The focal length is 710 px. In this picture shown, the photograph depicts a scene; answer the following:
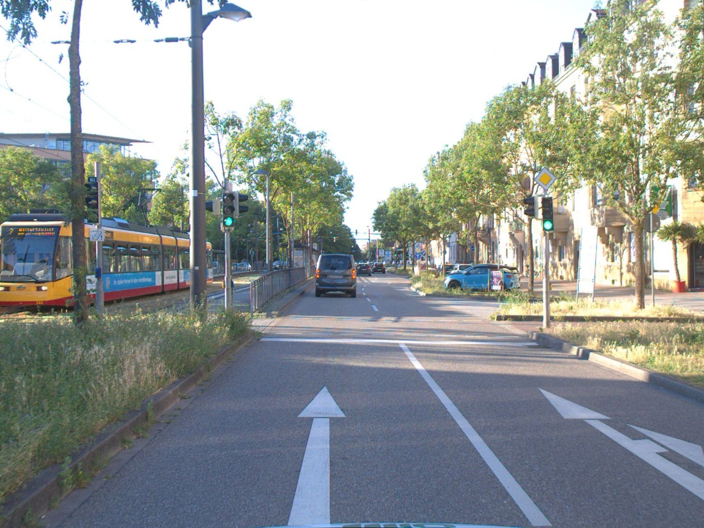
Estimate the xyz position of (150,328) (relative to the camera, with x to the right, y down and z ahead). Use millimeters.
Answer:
(-2768, 852, 9801)

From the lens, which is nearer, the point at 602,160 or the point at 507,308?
the point at 602,160

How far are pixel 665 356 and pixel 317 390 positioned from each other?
19.0 feet

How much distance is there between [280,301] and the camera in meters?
25.5

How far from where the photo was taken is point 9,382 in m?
6.56

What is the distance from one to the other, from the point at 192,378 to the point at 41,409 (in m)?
2.73

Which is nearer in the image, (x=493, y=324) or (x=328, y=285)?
(x=493, y=324)

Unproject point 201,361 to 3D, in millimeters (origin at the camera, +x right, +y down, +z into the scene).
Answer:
(-1954, 1199, 9266)

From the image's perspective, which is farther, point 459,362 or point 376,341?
point 376,341

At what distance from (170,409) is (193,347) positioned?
1892 millimetres

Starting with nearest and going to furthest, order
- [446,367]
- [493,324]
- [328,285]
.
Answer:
[446,367] < [493,324] < [328,285]

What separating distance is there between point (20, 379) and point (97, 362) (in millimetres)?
1261

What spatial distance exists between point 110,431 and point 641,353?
876 cm

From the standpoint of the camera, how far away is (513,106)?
31.7 metres

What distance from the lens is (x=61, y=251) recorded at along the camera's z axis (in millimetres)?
23574

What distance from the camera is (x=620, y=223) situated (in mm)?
43050

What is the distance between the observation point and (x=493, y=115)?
32.0 metres

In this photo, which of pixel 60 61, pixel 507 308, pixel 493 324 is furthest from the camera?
pixel 507 308

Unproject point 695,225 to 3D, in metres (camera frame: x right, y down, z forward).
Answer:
(17.40, -1.85, 35.68)

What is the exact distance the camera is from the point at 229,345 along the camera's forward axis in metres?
12.0

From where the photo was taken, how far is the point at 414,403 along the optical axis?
7.95 meters

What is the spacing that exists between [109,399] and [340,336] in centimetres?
870

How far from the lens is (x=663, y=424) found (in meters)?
6.97
